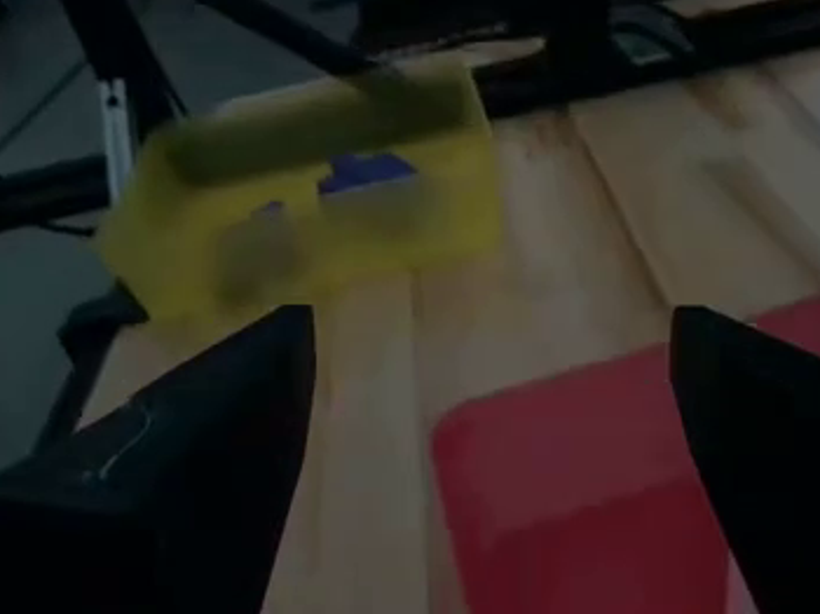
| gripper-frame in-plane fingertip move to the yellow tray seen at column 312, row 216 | 3.1 inches to the left / 4.3 inches down. |
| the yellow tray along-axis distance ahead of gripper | 12.8 inches. |
